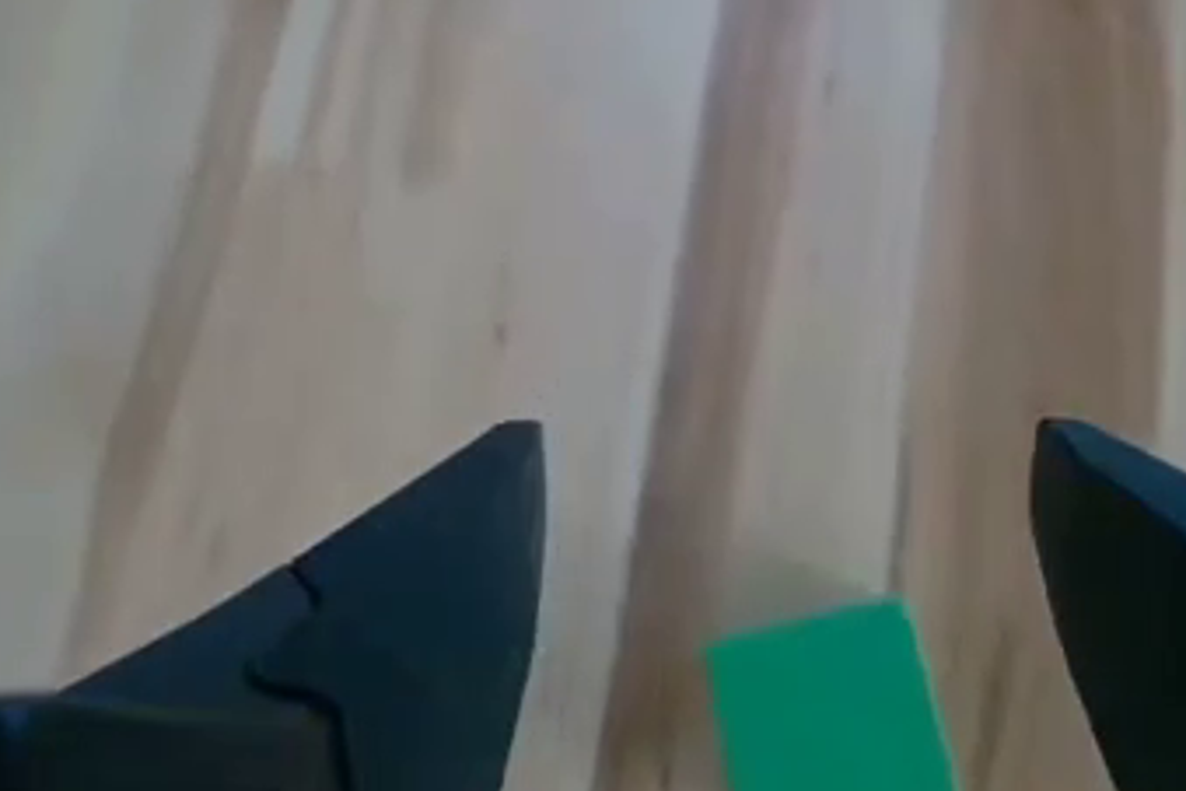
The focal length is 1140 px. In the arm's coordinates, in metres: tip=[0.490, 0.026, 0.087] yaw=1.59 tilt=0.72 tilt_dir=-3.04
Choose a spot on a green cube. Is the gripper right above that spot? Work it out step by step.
Green cube: at (830, 726)
Where the gripper would land: (793, 567)
Error right in the picture: about 0.005 m
Error up in the picture: about -0.025 m
Picture right, in the arm's axes = (cos(yaw), sin(yaw)) = (cos(1.59), sin(1.59)) = (-0.019, 1.000)
Picture up, in the arm's axes = (-sin(yaw), cos(yaw)) = (-1.000, -0.019)
Move = error right * picture right + error up * picture up = 0.005 * (-0.019, 1.000) + (-0.025) * (-1.000, -0.019) = (0.025, 0.005) m
Target = tip + move = (0.490, 0.026) + (0.025, 0.005) = (0.515, 0.031) m
Length of the move = sqrt(0.025^2 + 0.005^2) = 0.025 m
Lined up (within 0.02 m)? 0.025 >= 0.02, so no
